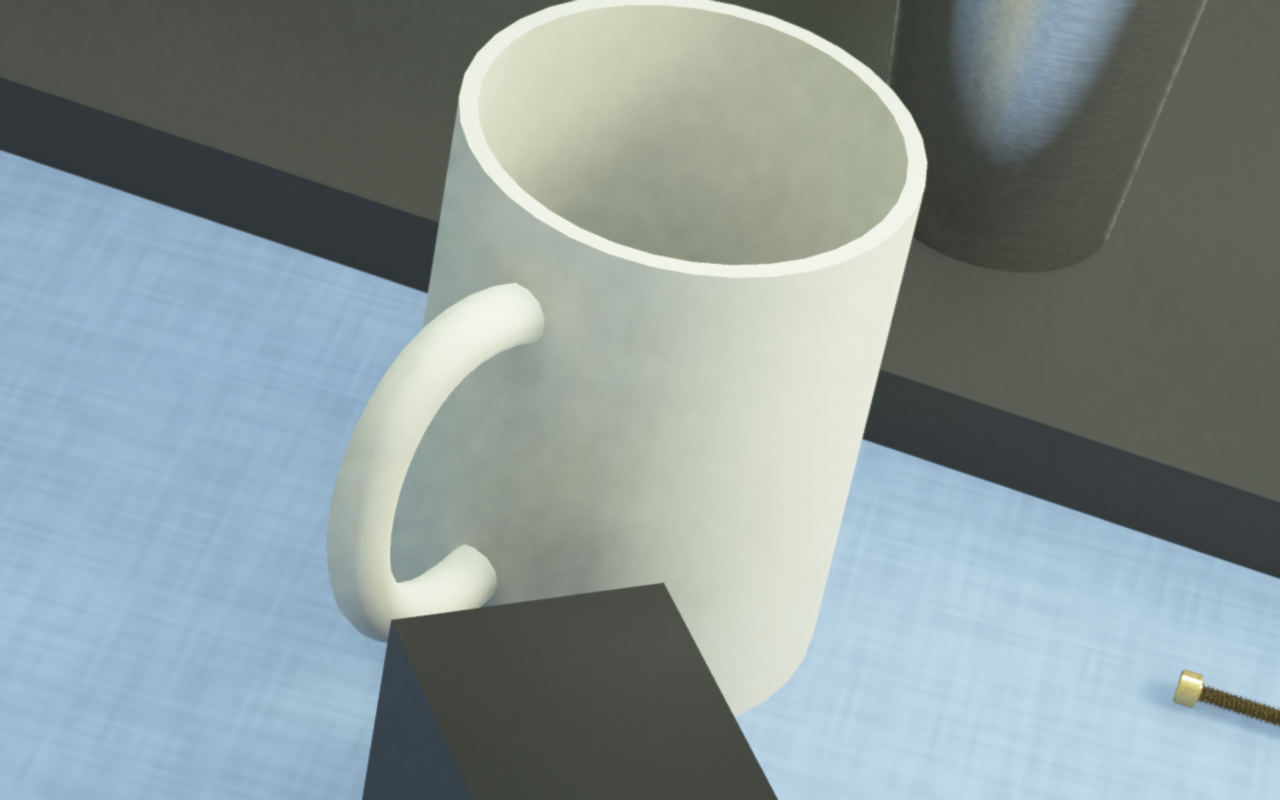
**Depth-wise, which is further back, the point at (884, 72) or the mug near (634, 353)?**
the point at (884, 72)

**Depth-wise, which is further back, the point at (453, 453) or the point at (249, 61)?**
the point at (249, 61)

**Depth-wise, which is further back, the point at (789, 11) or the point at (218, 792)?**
the point at (789, 11)

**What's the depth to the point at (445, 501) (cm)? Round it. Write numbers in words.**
sixty-nine centimetres

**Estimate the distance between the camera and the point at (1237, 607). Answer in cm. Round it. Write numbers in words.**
seventy-five centimetres

